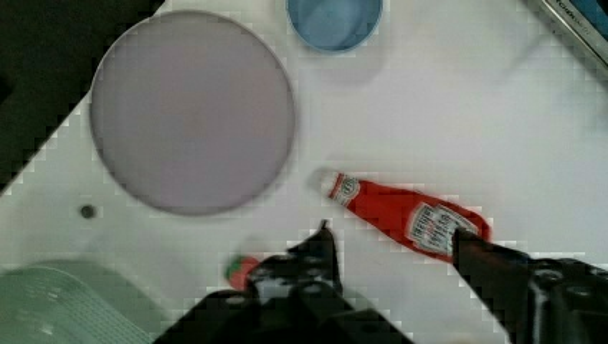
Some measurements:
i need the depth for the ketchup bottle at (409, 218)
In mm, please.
540 mm.
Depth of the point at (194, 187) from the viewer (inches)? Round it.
21 in.
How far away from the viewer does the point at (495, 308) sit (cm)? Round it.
15 cm.
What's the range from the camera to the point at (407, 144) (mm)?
574 mm.
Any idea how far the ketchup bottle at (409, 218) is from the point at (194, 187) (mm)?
263 mm.
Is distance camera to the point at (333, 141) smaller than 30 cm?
No.
